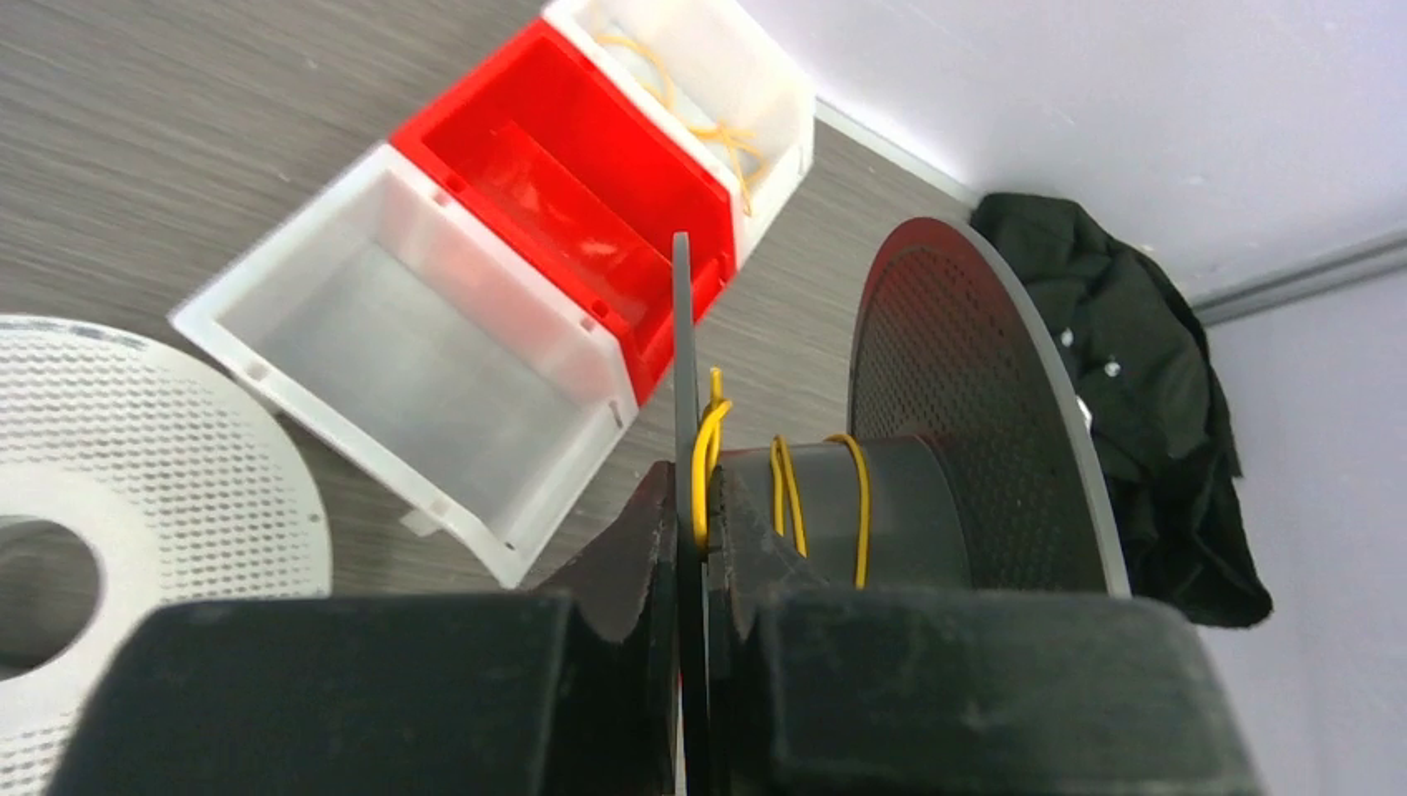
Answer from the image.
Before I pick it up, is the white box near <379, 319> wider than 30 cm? nope
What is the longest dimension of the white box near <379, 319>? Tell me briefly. That's around 18.2 cm.
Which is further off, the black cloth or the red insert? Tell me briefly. Farther: the black cloth
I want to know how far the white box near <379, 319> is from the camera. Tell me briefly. Roughly 38.0 cm.
